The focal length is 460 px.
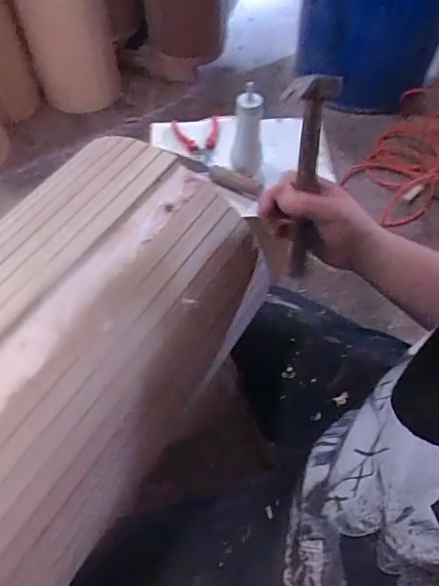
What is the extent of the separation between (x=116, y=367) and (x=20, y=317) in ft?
0.329

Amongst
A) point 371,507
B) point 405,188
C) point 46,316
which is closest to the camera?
point 371,507

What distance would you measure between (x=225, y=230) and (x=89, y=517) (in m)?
0.322

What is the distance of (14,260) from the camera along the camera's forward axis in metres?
0.444

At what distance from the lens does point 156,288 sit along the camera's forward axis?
47.0 cm

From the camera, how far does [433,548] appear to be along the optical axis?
8.73 inches

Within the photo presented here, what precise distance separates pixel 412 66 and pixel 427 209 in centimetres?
53.2

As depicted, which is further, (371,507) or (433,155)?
(433,155)

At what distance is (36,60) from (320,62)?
3.577 feet

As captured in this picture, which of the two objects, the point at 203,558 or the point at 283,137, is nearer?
the point at 203,558

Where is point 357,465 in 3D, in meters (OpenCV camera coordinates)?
(0.097, 0.122, 0.326)

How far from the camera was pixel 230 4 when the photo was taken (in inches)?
78.97

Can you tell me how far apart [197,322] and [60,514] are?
223mm

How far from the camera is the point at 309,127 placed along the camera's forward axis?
0.471m

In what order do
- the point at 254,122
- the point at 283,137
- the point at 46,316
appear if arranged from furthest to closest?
the point at 283,137 → the point at 254,122 → the point at 46,316

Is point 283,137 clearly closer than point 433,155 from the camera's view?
Yes

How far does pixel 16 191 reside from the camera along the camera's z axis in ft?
5.235

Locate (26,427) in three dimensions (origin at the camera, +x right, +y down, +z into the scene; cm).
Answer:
(-16.9, 11.8, 40.6)

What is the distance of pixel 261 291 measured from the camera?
58.6 cm

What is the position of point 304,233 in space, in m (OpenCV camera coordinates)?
(0.085, -0.059, 0.463)

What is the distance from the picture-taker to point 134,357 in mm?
458

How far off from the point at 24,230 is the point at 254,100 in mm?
538

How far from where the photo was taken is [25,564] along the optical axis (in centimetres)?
39.1
